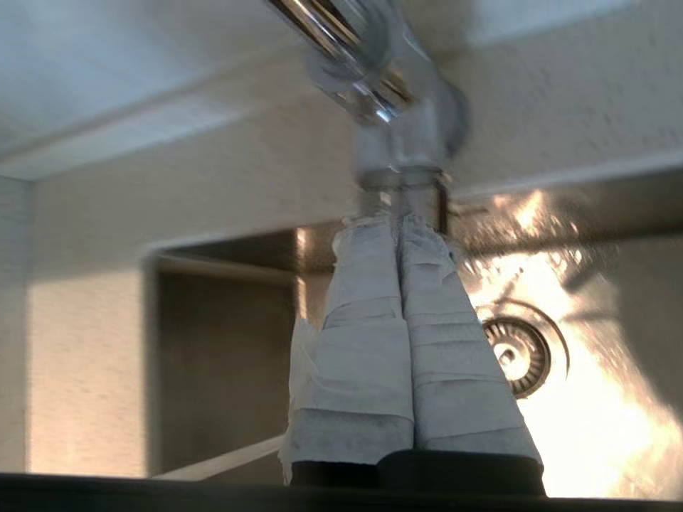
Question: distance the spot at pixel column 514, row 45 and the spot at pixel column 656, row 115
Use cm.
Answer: Approx. 9.2cm

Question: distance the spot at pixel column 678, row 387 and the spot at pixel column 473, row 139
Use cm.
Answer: Approx. 31.6cm

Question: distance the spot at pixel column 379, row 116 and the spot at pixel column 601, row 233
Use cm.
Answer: Approx. 27.9cm

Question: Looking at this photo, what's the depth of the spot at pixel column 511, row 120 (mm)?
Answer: Approx. 277mm

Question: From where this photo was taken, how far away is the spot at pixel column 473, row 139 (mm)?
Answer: Approx. 286mm

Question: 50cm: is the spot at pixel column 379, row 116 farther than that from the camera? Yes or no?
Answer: No

